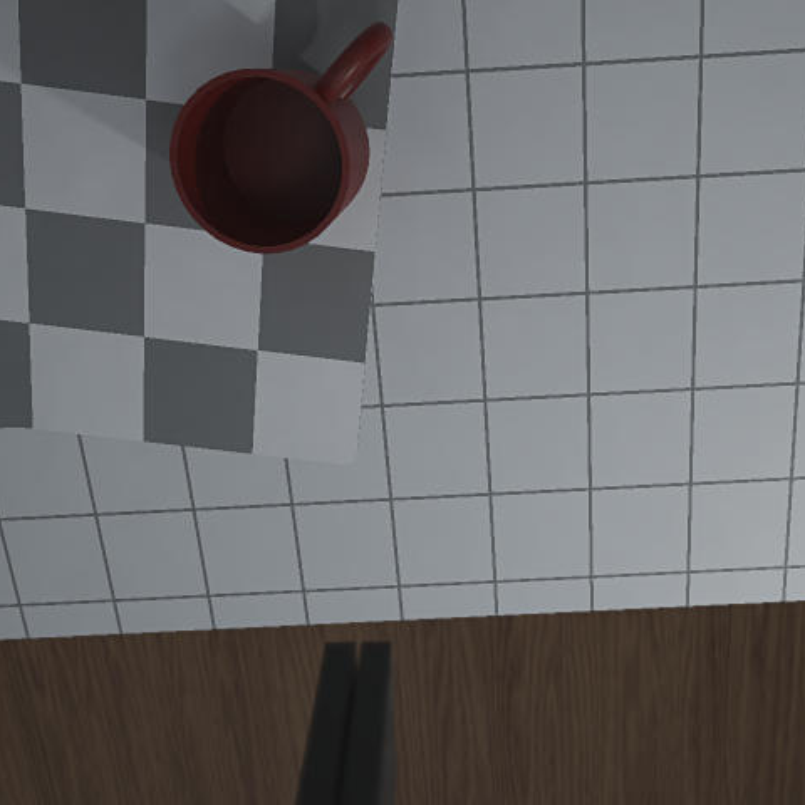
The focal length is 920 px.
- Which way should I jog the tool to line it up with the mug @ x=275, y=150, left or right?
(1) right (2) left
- 2
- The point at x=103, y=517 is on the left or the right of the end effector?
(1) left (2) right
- 1
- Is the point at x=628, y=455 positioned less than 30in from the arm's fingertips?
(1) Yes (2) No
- 1
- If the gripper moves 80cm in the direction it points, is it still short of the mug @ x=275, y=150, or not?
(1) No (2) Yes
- 1
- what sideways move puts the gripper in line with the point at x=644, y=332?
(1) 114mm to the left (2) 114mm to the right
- 2
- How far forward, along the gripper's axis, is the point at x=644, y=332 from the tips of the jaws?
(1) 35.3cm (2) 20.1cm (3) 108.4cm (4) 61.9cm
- 1
